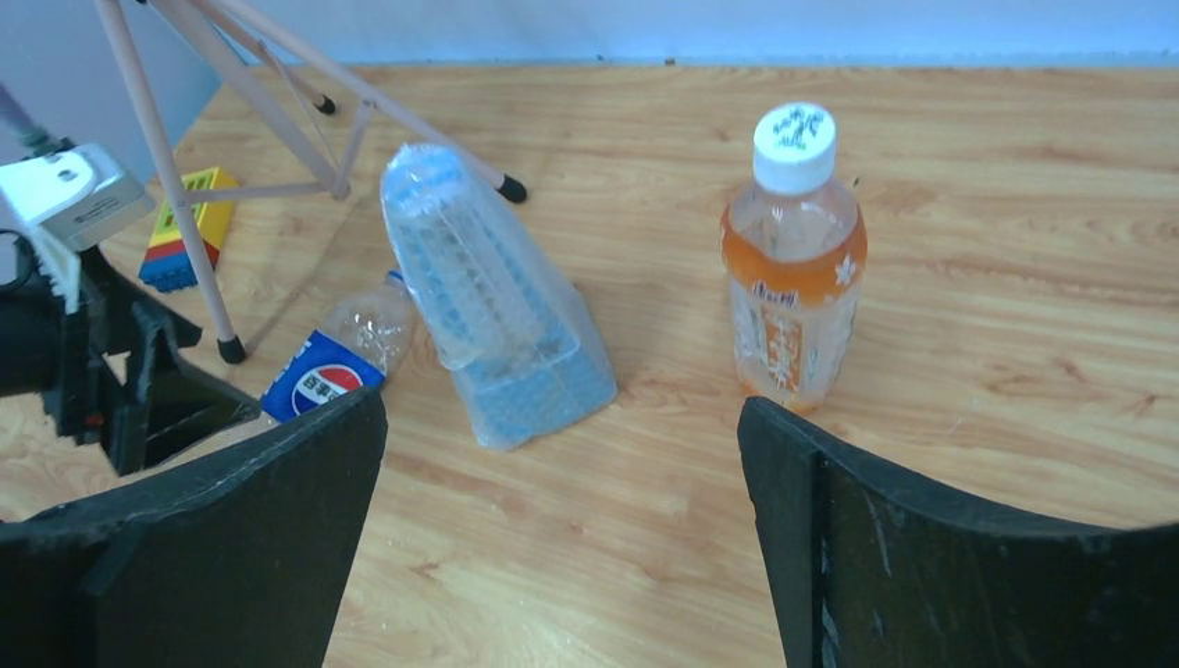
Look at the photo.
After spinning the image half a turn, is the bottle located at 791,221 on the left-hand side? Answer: Yes
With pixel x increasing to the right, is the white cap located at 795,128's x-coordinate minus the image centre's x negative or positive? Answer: Positive
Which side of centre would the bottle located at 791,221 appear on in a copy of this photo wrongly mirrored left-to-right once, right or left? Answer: Left
